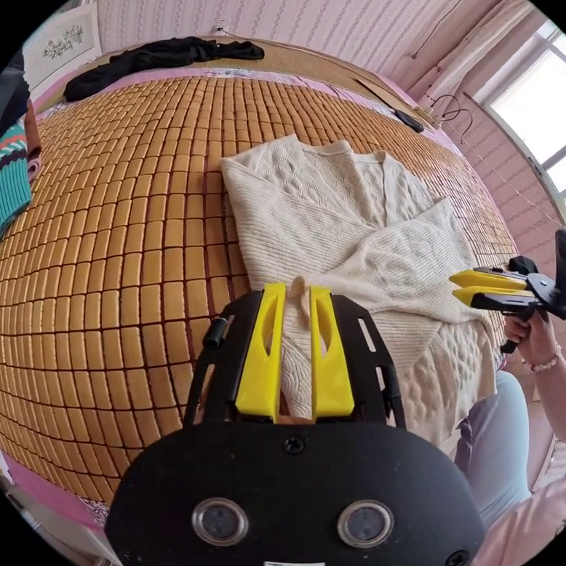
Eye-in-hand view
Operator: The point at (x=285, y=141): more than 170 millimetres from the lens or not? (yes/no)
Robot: yes
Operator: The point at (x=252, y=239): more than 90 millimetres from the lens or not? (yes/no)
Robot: yes
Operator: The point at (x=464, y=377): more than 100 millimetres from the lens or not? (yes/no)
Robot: yes
